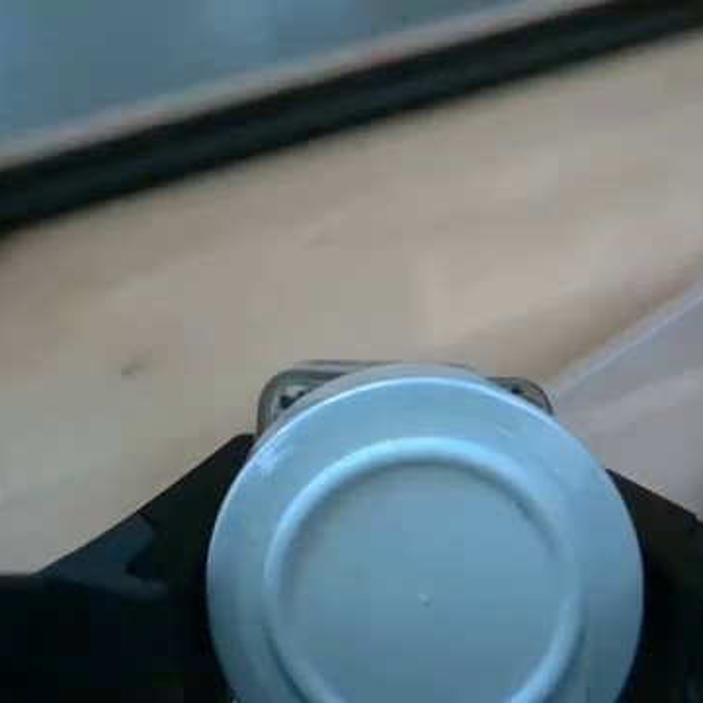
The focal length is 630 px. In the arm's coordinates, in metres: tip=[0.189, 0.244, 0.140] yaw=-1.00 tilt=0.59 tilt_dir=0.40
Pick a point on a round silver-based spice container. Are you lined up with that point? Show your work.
Round silver-based spice container: at (422, 537)
Going straight down, the gripper lands at: (372, 468)
Gap right in the image ≈ -0.004 m
Gap up in the image ≈ -0.010 m
Image right, in the arm's axes = (cos(yaw), sin(yaw)) = (cos(-1.00), sin(-1.00)) = (0.540, -0.841)
Image up, in the arm's axes = (-sin(yaw), cos(yaw)) = (0.841, 0.540)
Move = gap right × image right + gap up × image up = -0.004 × (0.540, -0.841) + (-0.010) × (0.841, 0.540) = (-0.011, -0.002) m
Target = tip + move = (0.189, 0.244) + (-0.011, -0.002) = (0.178, 0.242) m
Distance to move = √((-0.011)² + (-0.002)²) = 0.011 m
Lined up (within 0.02 m)? 0.011 < 0.02, so yes
